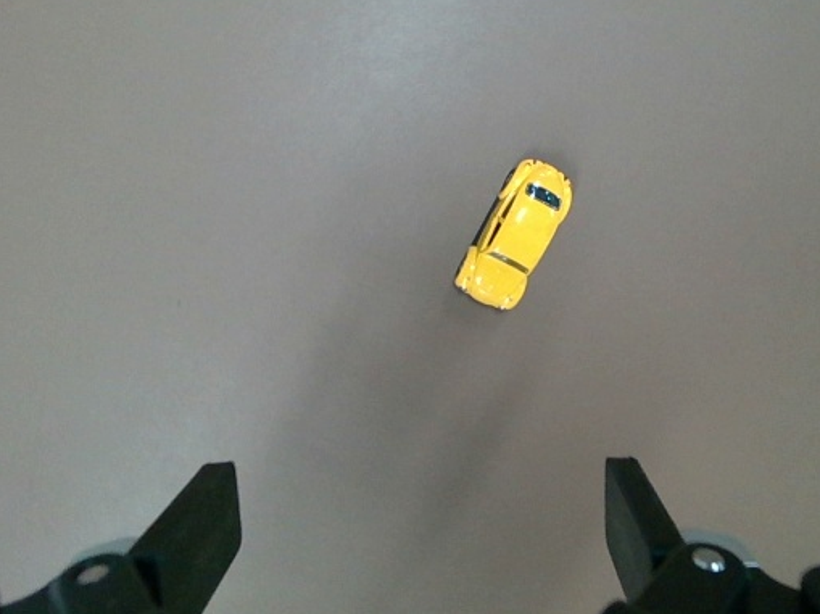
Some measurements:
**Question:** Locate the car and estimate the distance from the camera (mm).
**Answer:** (514,234), 414 millimeters

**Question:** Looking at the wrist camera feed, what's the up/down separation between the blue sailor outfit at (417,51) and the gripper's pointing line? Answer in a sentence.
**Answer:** I don't see a blue sailor outfit.

